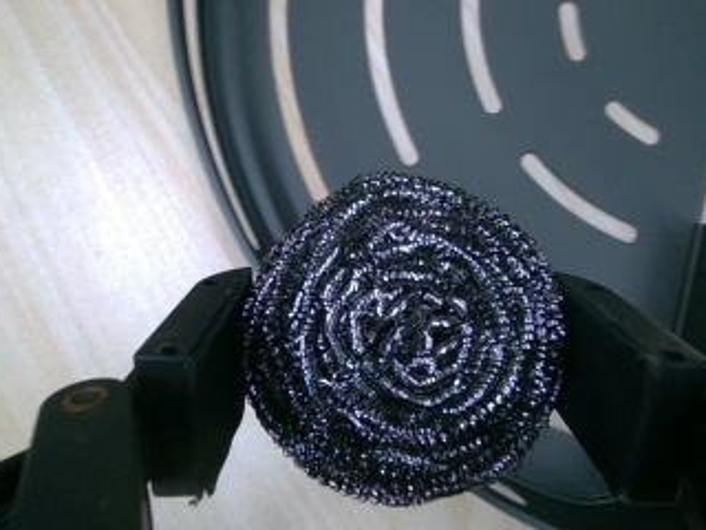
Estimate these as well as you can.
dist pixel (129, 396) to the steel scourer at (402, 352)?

~0.037 m

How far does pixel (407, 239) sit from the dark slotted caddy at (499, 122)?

~0.148 m

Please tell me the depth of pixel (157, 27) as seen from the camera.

~0.202 m

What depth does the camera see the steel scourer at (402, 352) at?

~0.067 m

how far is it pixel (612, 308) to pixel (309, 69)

~0.162 m

